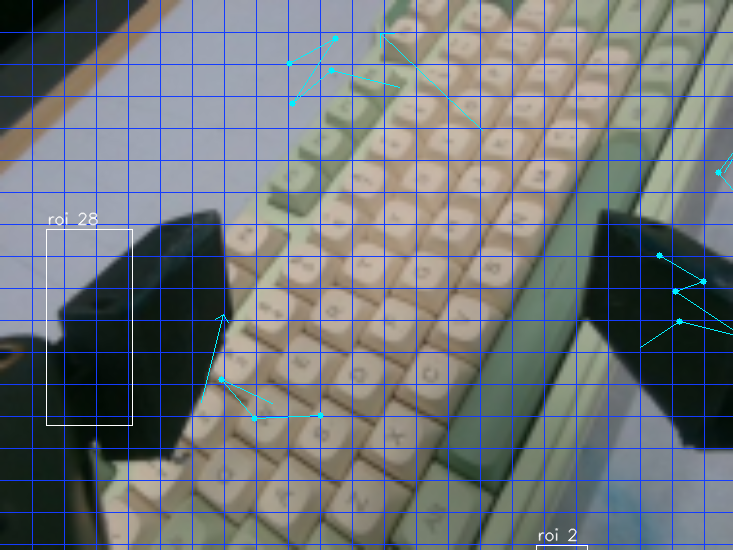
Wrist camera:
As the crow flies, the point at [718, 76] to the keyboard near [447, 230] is 4.4 inches.
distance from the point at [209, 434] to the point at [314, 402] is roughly 1.3 inches
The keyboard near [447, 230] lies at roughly 6.3 inches from the camera.
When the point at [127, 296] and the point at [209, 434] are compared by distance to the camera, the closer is the point at [127, 296].
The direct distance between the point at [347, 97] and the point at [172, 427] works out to 6.1 inches.
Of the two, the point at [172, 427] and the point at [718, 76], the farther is the point at [718, 76].
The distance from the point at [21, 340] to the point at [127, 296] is 0.7 inches.
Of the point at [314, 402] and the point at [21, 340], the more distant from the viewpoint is the point at [314, 402].
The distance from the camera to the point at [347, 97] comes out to 7.9 inches.
